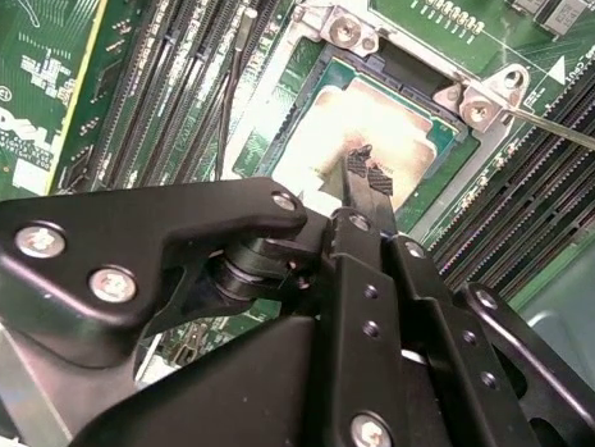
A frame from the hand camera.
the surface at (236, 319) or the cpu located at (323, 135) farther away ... the surface at (236, 319)
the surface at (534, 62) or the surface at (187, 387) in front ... the surface at (187, 387)
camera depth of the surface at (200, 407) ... 0.064 meters
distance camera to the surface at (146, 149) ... 0.172 meters
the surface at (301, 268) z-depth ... 0.117 meters
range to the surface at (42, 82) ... 0.167 meters
